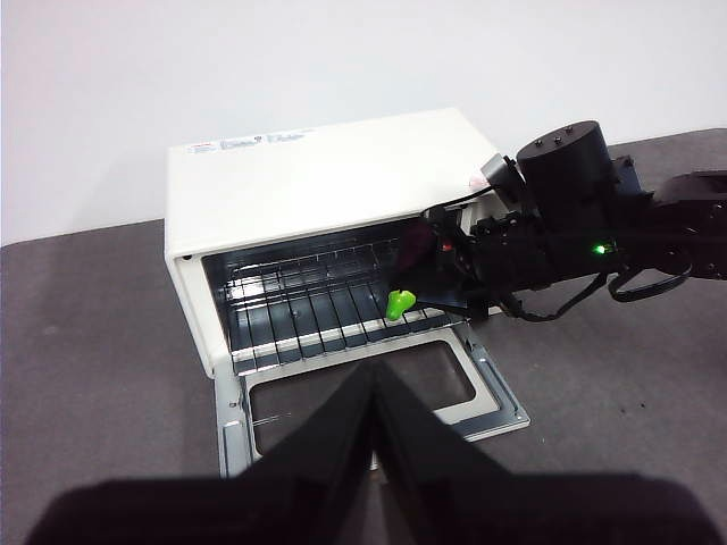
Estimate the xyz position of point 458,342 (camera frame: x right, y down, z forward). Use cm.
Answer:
(9.7, 7.8, 58.1)

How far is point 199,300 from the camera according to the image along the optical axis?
0.482 m

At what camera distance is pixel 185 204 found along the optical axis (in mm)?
495

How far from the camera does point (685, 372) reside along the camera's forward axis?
1.941 feet

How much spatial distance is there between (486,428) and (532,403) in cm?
9.9

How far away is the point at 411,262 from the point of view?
521 millimetres

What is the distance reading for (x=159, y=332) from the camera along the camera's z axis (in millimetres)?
655

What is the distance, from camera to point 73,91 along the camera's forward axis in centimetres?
69.5

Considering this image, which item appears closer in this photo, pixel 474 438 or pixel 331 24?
pixel 474 438

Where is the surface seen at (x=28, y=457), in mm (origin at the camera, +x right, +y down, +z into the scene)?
(-350, 188, 527)

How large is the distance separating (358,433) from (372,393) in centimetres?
1.3

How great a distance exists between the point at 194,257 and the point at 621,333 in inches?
19.95

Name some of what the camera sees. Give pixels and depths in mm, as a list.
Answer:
- oven door (484, 403): 514 mm
- cap (398, 302): 514 mm

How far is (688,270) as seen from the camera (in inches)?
13.48

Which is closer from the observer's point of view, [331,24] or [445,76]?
[331,24]

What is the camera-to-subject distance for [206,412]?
564 millimetres

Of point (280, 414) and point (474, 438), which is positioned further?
point (280, 414)

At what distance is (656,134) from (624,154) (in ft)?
0.373
